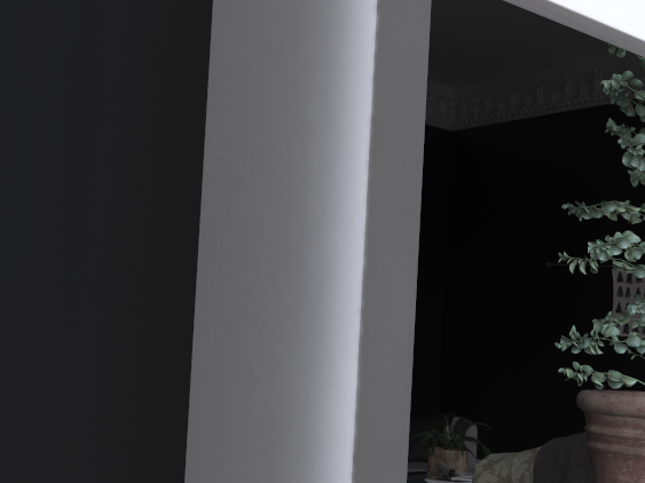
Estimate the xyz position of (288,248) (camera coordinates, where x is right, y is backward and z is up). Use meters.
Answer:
(-0.03, -0.97, -0.01)

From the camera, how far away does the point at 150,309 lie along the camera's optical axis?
3.47 ft

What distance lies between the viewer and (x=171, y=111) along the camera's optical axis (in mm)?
1085

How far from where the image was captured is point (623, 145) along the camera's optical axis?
191 centimetres

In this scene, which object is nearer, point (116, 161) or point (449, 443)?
point (116, 161)

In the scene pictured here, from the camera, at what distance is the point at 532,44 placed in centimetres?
844

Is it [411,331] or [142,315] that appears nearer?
[411,331]

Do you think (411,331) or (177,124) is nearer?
(411,331)

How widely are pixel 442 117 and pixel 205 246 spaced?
9.07 meters

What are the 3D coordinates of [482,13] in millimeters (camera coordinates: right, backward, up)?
(1222, -7786, 1733)

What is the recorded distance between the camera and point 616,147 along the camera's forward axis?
8.54 m

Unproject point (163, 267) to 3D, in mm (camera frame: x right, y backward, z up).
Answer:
(-164, -1068, -27)

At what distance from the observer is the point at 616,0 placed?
1.59 meters

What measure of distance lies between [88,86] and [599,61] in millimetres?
8180

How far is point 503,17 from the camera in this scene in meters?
7.85

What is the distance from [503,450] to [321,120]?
8599mm

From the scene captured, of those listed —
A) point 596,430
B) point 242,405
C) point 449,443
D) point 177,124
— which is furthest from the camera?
point 449,443

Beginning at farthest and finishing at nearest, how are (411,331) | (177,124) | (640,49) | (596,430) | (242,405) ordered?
(596,430)
(640,49)
(177,124)
(242,405)
(411,331)

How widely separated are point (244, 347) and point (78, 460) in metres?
0.19

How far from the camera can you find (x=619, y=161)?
8503mm

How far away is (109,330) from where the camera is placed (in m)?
1.03

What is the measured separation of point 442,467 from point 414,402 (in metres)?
4.28

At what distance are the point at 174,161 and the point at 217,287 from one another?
0.46 feet
